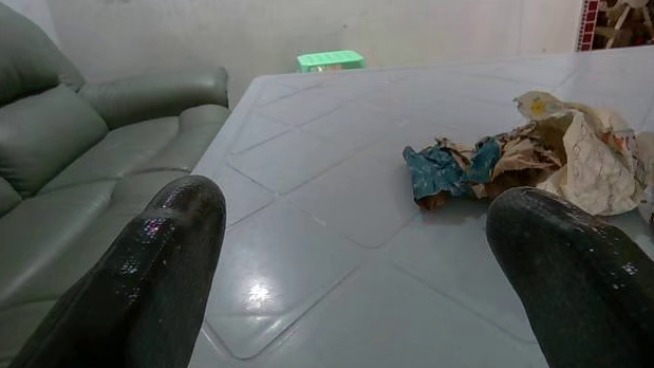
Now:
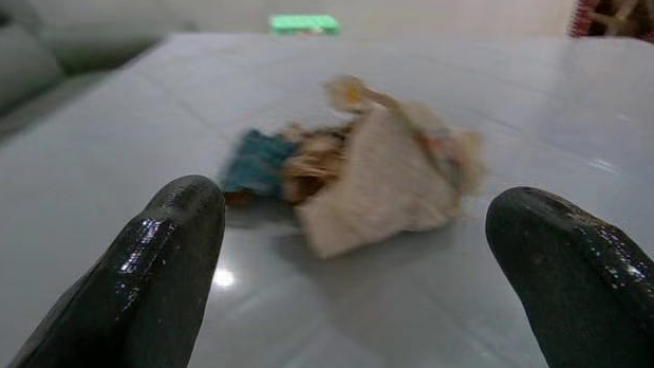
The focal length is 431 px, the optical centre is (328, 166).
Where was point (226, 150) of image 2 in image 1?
[390, 169]
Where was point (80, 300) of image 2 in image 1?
on the gripper
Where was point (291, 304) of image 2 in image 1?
hidden
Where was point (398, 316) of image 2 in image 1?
hidden
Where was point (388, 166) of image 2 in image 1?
[594, 159]
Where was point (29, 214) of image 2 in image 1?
[268, 231]
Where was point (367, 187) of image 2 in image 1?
[585, 176]
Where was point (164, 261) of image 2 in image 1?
on the gripper
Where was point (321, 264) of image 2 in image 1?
hidden
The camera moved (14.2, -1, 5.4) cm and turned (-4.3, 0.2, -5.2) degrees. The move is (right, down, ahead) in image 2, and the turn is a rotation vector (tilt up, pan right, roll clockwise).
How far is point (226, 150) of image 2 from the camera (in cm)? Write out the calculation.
Same point in image 1: (390, 169)
Lens distortion: small
Corrected for the turn = (390, 169) rotated by (4.3, -0.2, 5.2) degrees = (390, 142)
Disparity in x = 390 - 226 = 164 px
Pixels from centre = 390 - 328 = 62 px
Depth = (focal length * move right - pixels from centre * move ahead) / disparity = (431 * 14.2 - 62 * 5.4) / 164 = (6120.2 - 334.8) / 164 = 5785.4 / 164 = 35.3 cm
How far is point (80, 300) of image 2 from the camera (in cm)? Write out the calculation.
Same point in image 1: it moves with the camera, so can't triangulate
Depth by eye: about 6.2 cm
